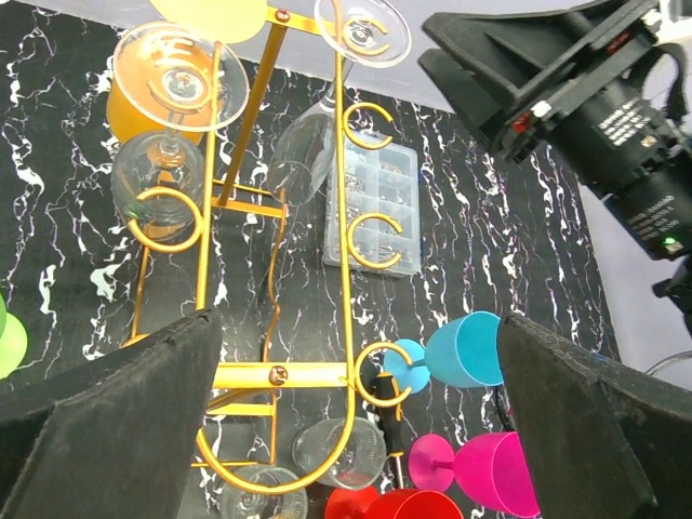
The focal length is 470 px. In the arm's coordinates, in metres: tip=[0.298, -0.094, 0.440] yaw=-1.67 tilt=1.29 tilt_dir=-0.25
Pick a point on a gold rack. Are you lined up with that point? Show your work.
Gold rack: pixel (247, 378)
Spot straight below the gripper: (268, 363)
Gap right in the picture: about -0.009 m
Gap up in the picture: about -0.008 m
Picture right, in the arm's axes = (cos(yaw), sin(yaw)) = (cos(-1.67), sin(-1.67)) = (-0.099, -0.995)
Picture up, in the arm's axes = (-sin(yaw), cos(yaw)) = (0.995, -0.099)
Move = gap right * picture right + gap up * picture up = -0.009 * (-0.099, -0.995) + (-0.008) * (0.995, -0.099) = (-0.007, 0.010) m
New position = tip + move = (0.298, -0.094) + (-0.007, 0.010) = (0.291, -0.084) m
Distance to move = sqrt((-0.007)^2 + 0.010^2) = 0.012 m
Lined up (within 0.02 m)? 0.012 < 0.02, so yes
